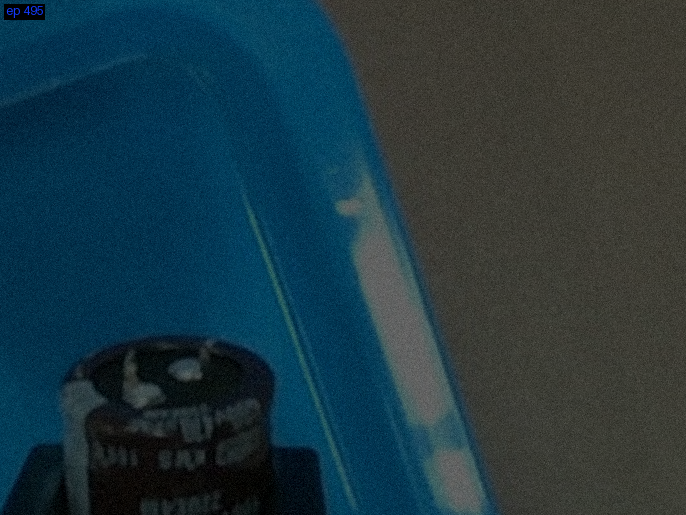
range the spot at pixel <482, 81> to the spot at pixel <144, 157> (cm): 7
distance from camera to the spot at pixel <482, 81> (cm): 21
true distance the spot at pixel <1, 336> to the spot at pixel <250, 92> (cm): 7
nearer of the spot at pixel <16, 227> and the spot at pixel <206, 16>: spot at pixel <206, 16>
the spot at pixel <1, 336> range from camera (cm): 20
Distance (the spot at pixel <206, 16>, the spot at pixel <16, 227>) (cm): 6
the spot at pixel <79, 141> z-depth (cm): 19
